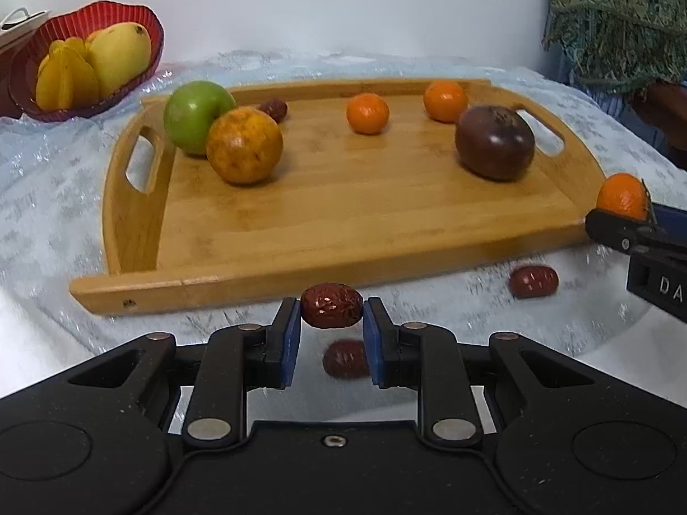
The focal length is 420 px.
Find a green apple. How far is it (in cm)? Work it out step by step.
Position in the image: (194, 105)
Endpoints: (175, 145), (214, 83)
Size in the image = sqrt((214 - 175)**2 + (145 - 83)**2) = 73 px
Real size ~ 5.5 cm
Distance = focal length * real size / size in the image = 420 * 5.5 / 73 = 31.6 cm
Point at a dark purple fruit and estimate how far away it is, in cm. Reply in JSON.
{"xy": [493, 140], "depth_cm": 28.6}
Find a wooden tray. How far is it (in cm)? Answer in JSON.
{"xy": [353, 209], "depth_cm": 27.4}
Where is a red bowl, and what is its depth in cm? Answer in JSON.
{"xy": [101, 14], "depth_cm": 48.2}
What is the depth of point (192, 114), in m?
0.289
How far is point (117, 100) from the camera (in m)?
0.412
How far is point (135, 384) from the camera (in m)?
0.069
